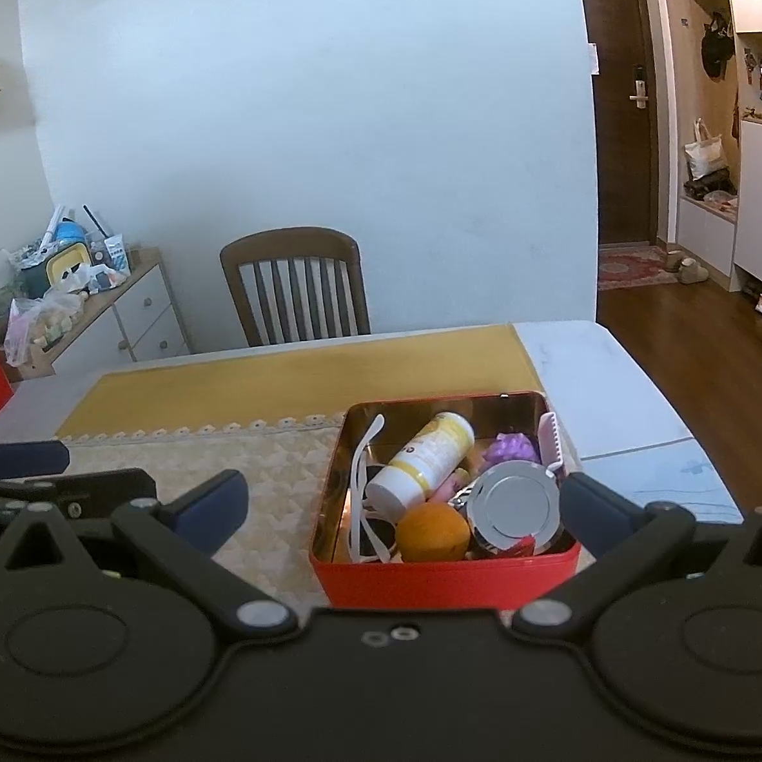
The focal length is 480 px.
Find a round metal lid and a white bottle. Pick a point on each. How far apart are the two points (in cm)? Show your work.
Round metal lid: pixel (514, 501), depth: about 33.5 cm
White bottle: pixel (432, 454), depth: about 39.0 cm
Offset in the image plane: about 6.3 cm
Depth offset = 39.0 - 33.5 = 5.5 cm
Straight-line distance = sqrt(offset in the image plane^2 + depth offset^2) = sqrt(6.3^2 + 5.5^2) = 8.4 cm
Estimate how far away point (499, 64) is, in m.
1.054
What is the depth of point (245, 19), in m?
0.964
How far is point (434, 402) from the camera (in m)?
0.437
